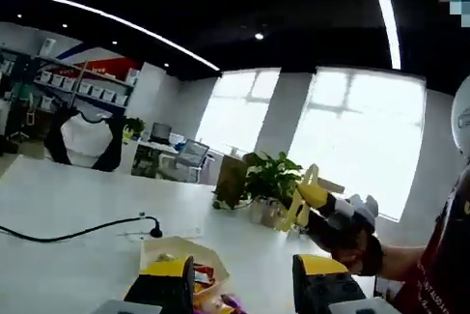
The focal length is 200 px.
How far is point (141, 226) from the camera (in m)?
0.527
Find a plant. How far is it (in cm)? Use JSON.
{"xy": [272, 179], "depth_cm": 98.6}
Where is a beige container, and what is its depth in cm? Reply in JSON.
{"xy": [178, 246], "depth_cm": 47.6}
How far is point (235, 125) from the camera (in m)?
3.624
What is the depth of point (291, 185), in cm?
100.4
